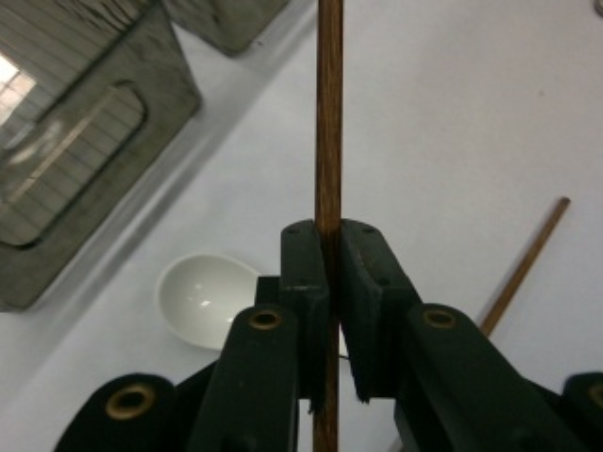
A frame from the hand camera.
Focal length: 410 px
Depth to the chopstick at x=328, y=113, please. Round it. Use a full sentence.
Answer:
The chopstick at x=328, y=113 sits 0.09 metres from the camera.
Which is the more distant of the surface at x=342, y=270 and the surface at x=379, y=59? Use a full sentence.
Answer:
In this photo, of the surface at x=342, y=270 and the surface at x=379, y=59, the more distant one is the surface at x=379, y=59.
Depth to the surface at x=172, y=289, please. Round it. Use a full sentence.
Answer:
As far as I can tell, the surface at x=172, y=289 is 0.18 metres from the camera.
